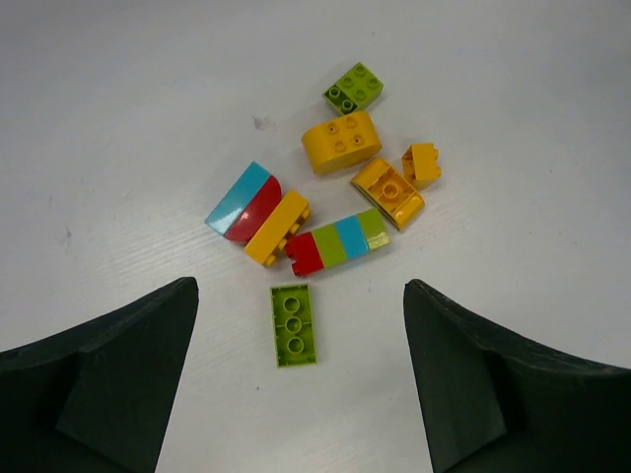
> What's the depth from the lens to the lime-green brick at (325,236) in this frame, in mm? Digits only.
304
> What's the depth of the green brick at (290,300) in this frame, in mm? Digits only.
309
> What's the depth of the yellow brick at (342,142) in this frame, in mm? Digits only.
306
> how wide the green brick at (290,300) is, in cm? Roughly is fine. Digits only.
3
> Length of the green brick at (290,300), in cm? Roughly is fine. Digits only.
6
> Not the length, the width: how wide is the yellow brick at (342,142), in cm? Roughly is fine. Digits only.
6
